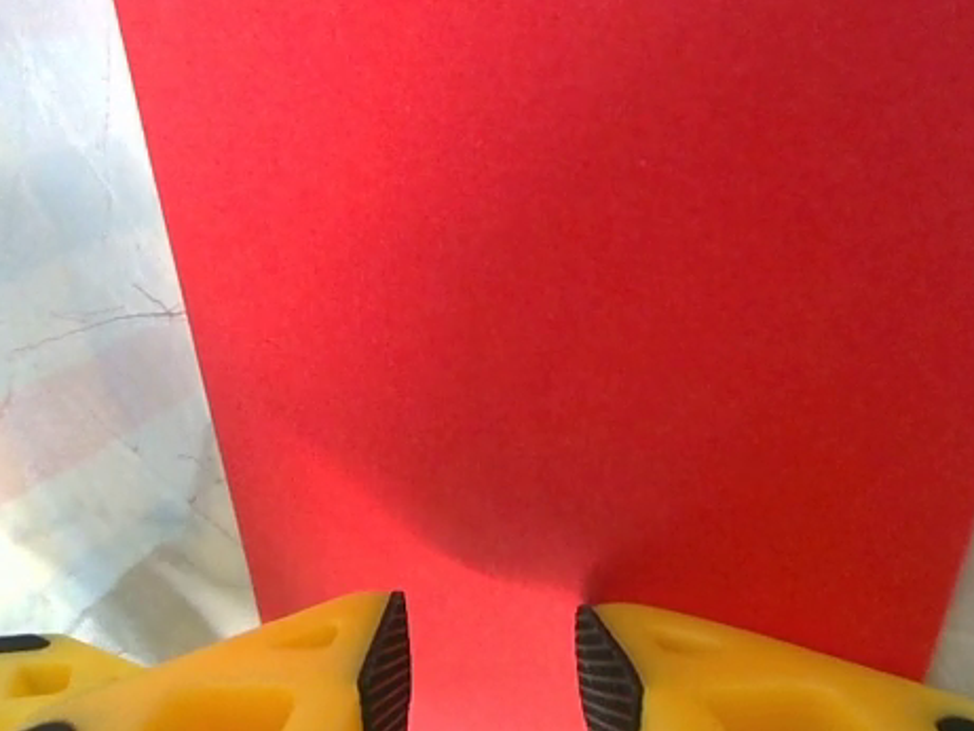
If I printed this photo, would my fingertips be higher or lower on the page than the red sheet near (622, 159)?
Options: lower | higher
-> lower
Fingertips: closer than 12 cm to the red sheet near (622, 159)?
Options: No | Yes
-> Yes
